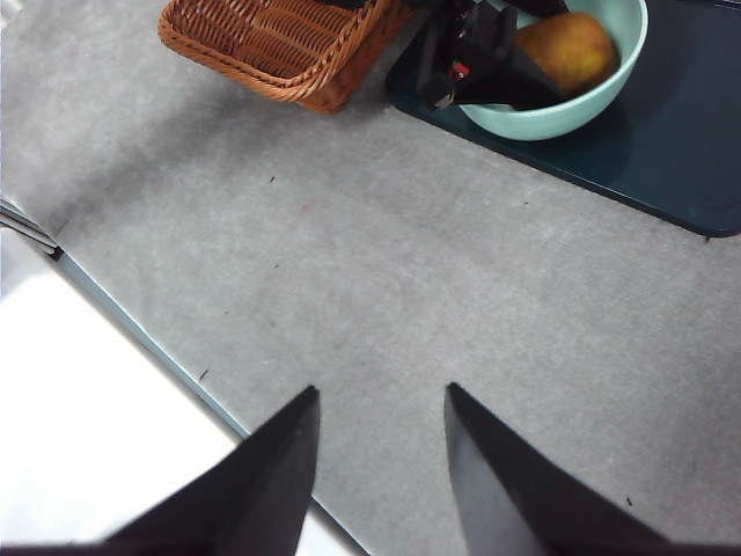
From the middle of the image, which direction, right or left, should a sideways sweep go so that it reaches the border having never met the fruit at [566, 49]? Left
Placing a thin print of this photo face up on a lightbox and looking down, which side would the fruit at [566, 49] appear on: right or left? Right
